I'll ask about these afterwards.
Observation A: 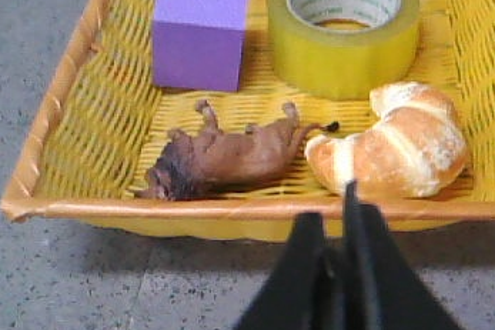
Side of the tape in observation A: right.
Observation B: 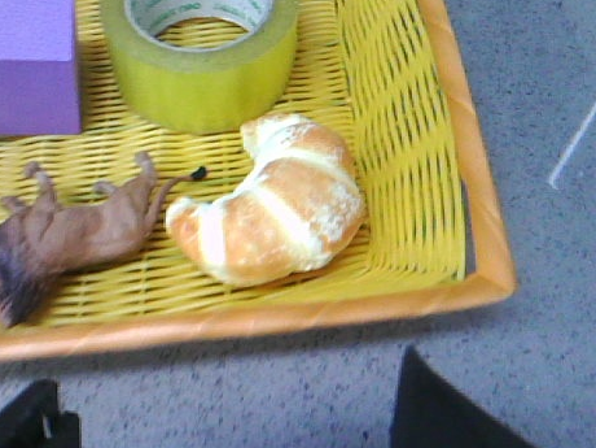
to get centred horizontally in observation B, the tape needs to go right.
